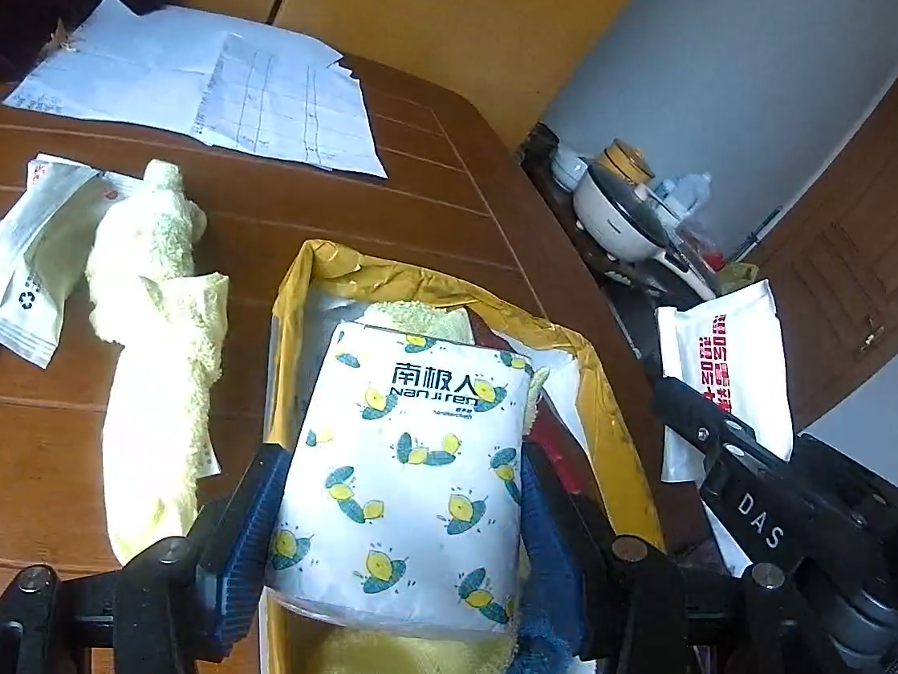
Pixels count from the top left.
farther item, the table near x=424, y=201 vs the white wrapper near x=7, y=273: table
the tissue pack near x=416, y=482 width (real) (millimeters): 50
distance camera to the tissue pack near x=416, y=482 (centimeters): 10.0
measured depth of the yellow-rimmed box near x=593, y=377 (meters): 0.270
